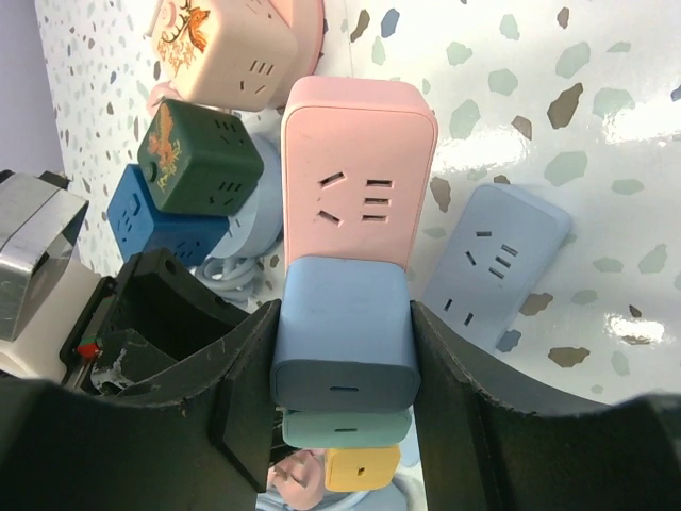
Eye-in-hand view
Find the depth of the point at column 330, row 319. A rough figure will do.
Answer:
Roughly 122 millimeters
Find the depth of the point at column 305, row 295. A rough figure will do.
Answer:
Roughly 126 millimeters
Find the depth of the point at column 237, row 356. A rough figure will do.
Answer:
Roughly 95 millimeters
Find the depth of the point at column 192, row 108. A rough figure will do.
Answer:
Roughly 269 millimeters
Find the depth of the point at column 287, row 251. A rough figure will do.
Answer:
Roughly 135 millimeters
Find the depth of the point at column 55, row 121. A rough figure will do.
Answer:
Roughly 675 millimeters
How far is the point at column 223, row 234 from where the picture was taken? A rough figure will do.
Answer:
Roughly 325 millimeters
